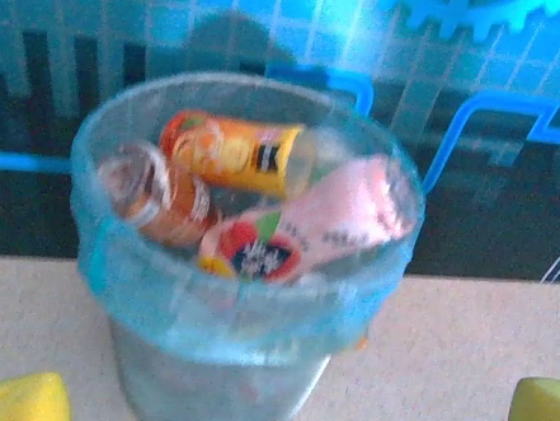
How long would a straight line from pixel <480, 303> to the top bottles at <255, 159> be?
~0.475 m

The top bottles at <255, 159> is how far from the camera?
~0.394 m

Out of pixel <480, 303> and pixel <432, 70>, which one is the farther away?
pixel <480, 303>

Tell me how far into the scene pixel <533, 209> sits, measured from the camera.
~0.662 m

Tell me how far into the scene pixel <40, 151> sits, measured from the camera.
~0.517 m

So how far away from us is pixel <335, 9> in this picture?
~0.457 m

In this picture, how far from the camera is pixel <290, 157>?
~0.383 m

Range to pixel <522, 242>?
~0.703 m

